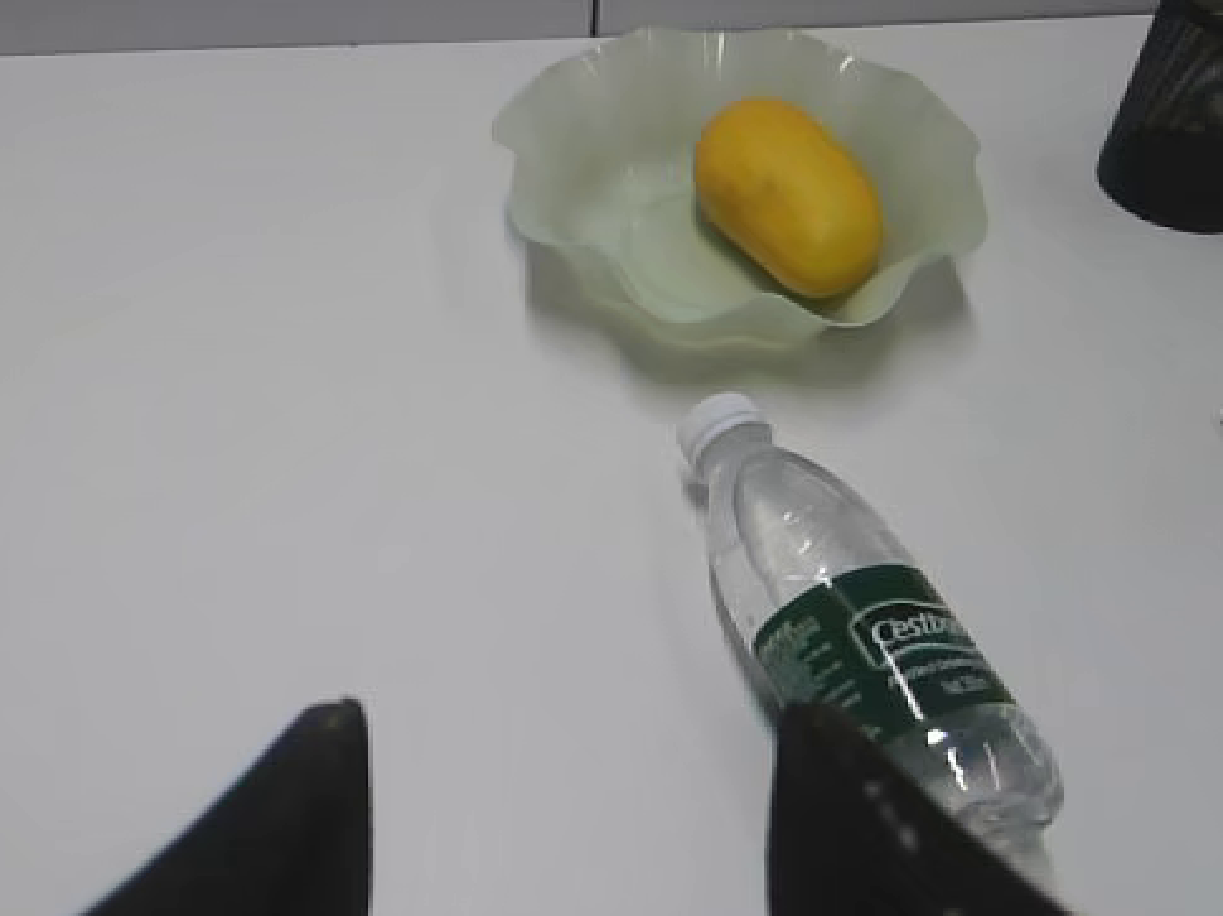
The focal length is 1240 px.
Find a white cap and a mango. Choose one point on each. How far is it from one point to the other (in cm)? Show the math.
White cap: at (727, 410), depth ≈ 44.7 cm
Mango: at (782, 187), depth ≈ 51.9 cm
Offset across the image ≈ 10.1 cm
Depth offset = 51.9 − 44.7 = 7.2 cm
Straight-line distance = √(offset across the image² + depth offset²) = √(10.1² + 7.2²) = 12.4 cm
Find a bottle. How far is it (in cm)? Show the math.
Pixel: (828, 599)
Edge pixels: (689, 414), (1008, 850)
Size in the image = √((1008 − 689)² + (850 − 414)²) = 540 px
Actual size ≈ 17.8 cm
Distance from the camera = focal length × actual size / size in the image = 1240 × 17.8 / 540 = 40.9 cm
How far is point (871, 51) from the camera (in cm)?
68.8
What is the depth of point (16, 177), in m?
0.599
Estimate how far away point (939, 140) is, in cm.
54.1
